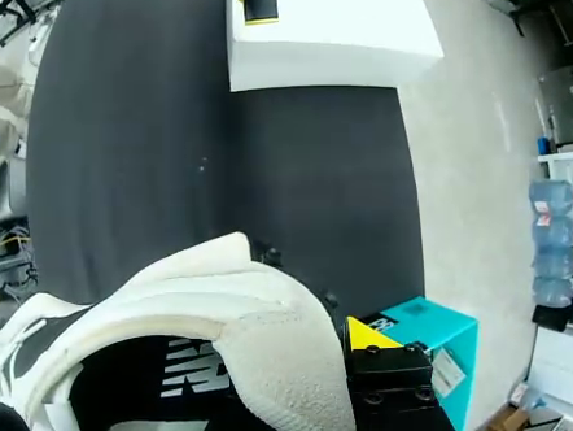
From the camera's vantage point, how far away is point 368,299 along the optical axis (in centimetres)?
44.8

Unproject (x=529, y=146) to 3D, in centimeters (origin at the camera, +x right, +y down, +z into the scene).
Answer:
(208.1, -64.3, 164.0)

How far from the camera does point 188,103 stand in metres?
0.38

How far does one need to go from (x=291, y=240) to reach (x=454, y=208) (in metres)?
1.40

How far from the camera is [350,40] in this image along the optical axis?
0.931 ft

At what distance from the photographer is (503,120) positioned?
1.56m

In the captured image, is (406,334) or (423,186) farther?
(423,186)

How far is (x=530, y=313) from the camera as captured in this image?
65.51 inches

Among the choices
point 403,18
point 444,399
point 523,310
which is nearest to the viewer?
point 403,18

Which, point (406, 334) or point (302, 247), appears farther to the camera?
point (302, 247)

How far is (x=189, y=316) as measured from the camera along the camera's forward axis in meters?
0.07

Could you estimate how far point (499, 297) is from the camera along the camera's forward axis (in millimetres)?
1534

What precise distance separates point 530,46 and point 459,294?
121.60 inches

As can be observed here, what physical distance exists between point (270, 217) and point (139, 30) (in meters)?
0.42

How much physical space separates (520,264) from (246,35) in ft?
7.90

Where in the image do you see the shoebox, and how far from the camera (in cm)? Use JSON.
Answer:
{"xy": [428, 331], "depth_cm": 33.4}

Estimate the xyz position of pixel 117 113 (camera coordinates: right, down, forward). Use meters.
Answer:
(-0.277, -0.159, 0.357)

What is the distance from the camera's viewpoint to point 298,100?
420 millimetres
